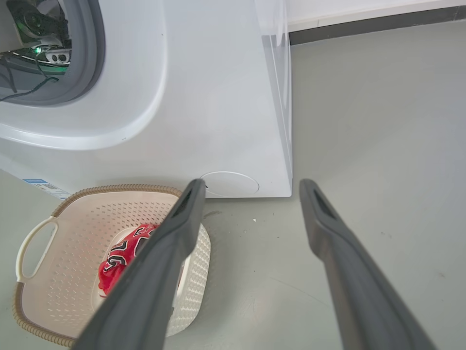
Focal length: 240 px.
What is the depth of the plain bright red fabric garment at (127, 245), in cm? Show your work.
Real span ≈ 14.2 cm
Opposite edges: (98, 285), (144, 224)
Apparent span = sqrt((144 - 98)^2 + (285 - 224)^2) = 76 px
Depth = focal length * real span / apparent span = 240 * 14.2 / 76 = 44.8 cm
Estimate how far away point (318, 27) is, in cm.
76.5
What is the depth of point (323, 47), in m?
0.771
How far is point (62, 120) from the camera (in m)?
0.368
